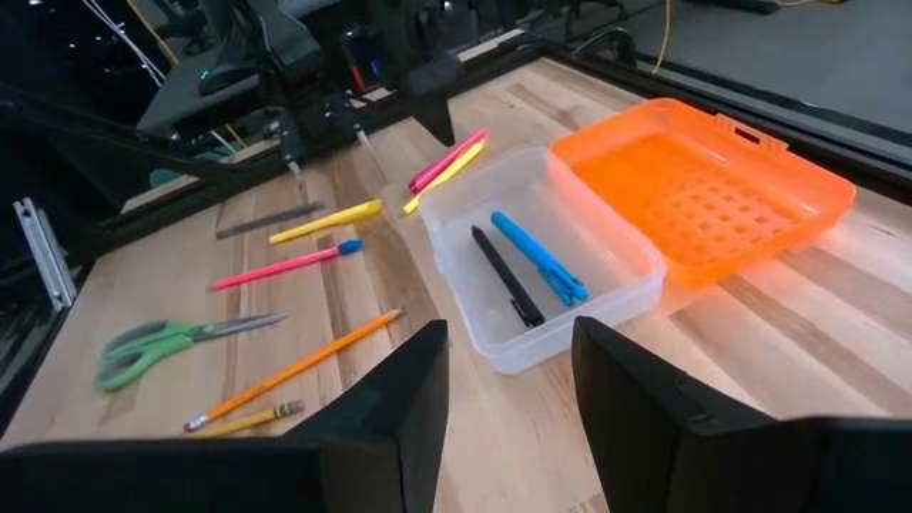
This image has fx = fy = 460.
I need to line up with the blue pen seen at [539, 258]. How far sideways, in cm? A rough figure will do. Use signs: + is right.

+5

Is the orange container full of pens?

No, it's empty

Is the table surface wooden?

Yes, it looks wooden

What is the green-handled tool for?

Cutting things like paper

